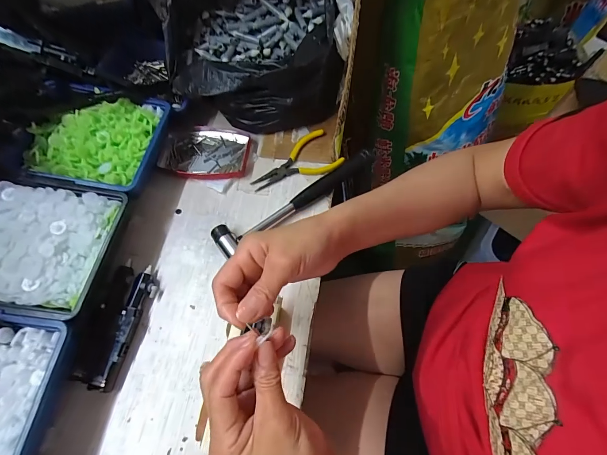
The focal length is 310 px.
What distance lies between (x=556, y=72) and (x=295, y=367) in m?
1.031

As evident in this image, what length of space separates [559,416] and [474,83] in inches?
20.97

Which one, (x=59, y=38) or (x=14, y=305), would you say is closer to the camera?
(x=14, y=305)

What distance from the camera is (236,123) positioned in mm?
452

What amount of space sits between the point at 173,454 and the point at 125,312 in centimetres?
14.5

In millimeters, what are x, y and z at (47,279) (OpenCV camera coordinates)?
(-263, 53, 319)

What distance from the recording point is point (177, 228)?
0.397 metres

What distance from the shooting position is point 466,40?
46.1cm

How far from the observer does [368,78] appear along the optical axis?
0.713m

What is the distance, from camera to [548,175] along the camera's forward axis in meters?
0.232

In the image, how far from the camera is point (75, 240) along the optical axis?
33.4 centimetres

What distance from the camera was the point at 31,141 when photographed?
380 millimetres

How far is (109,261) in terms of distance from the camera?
0.361 m

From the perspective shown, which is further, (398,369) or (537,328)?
(398,369)

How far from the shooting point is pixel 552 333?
21.2 centimetres

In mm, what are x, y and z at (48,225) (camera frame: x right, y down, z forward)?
(-274, -2, 333)

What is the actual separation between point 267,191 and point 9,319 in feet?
0.949

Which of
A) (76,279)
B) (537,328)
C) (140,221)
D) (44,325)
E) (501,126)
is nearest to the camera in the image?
(537,328)

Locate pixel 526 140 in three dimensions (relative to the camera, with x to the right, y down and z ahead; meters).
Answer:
(0.190, -0.074, 0.265)

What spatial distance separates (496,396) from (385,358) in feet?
0.730

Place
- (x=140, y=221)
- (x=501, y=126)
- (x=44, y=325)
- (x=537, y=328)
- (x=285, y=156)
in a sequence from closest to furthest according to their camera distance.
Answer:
(x=537, y=328) < (x=44, y=325) < (x=140, y=221) < (x=285, y=156) < (x=501, y=126)

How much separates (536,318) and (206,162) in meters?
0.404

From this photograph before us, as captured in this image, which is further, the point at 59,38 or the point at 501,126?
the point at 501,126
